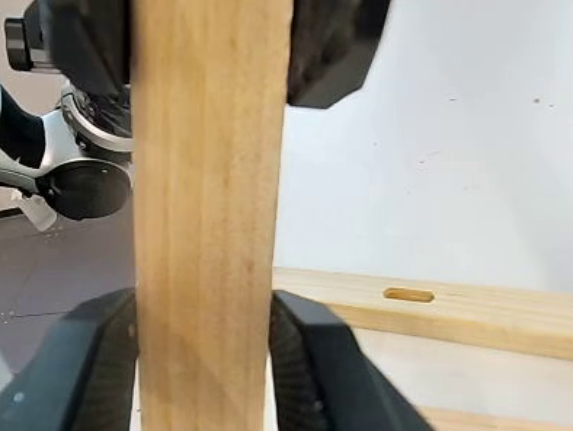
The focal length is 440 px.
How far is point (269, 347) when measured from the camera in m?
0.098

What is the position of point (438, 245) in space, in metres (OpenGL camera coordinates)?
(0.112, -0.024, -0.348)

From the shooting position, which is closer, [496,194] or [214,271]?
[214,271]

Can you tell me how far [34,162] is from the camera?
0.334 m

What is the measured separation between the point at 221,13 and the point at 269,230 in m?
0.041

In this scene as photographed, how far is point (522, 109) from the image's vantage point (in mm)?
447

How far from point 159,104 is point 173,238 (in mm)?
27

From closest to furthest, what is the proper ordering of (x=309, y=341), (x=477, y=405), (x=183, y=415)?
(x=309, y=341)
(x=183, y=415)
(x=477, y=405)

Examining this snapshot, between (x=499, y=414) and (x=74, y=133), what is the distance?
1.095 ft

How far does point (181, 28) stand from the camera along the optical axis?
0.274ft

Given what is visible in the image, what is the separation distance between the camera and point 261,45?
0.279ft

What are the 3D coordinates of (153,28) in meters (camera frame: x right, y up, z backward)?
(-0.024, 0.034, -0.083)

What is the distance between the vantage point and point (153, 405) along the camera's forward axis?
99 mm

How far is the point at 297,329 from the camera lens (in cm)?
7.9

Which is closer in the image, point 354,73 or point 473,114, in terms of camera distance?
point 354,73

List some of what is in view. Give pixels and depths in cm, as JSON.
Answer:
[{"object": "leg", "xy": [201, 185], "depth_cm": 9.0}]

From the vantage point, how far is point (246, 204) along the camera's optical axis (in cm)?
9.1

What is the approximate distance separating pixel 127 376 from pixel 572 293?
0.295 m
